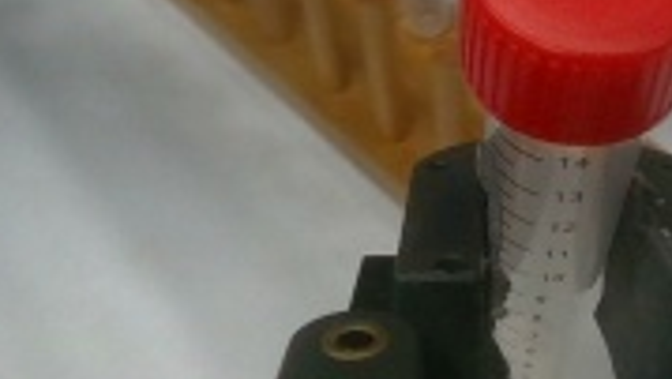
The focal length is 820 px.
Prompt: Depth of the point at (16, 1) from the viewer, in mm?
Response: About 346mm.

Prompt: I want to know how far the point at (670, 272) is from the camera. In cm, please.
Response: About 7.1cm.

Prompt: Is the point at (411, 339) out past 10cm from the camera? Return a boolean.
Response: False

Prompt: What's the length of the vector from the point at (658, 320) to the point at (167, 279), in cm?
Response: About 19.9cm.

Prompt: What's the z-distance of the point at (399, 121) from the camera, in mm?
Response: About 249mm.

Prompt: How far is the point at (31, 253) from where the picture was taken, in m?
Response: About 0.270m.

